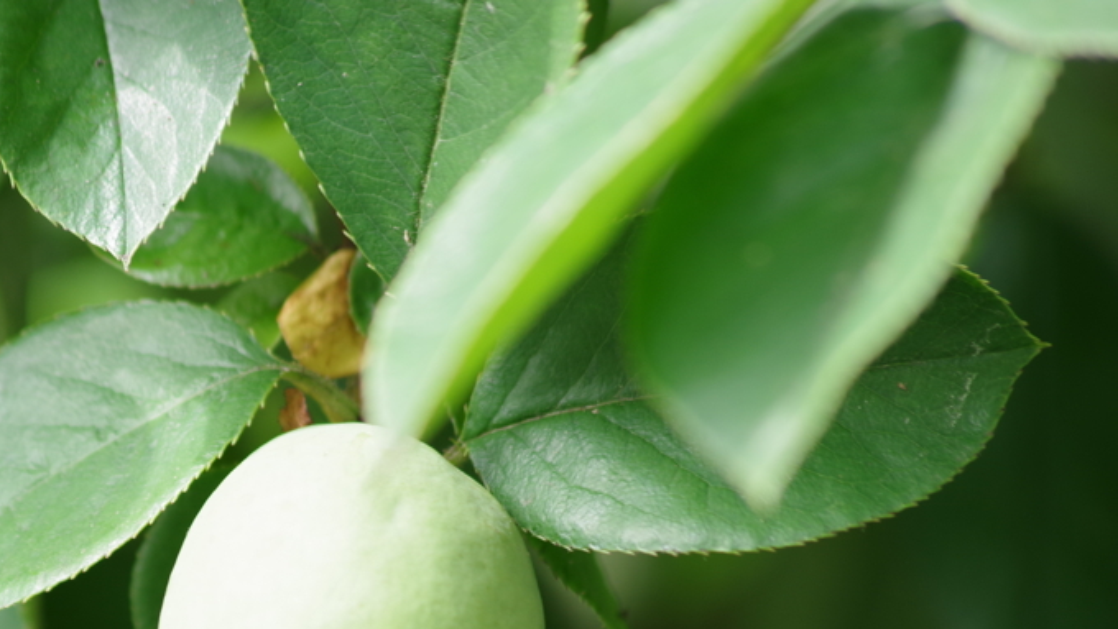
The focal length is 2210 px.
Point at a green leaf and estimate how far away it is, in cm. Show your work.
Location: (666, 488)
Endpoints: (469, 447), (1003, 403)
Span in the image = √((1003 - 469)² + (447 - 403)²) = 536 px
Actual span ≈ 6.2 cm
Depth = focal length × actual span / span in the image = 2210 × 6.2 / 536 = 25.6 cm
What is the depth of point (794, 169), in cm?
21.5
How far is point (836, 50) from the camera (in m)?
0.22
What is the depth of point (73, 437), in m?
0.27
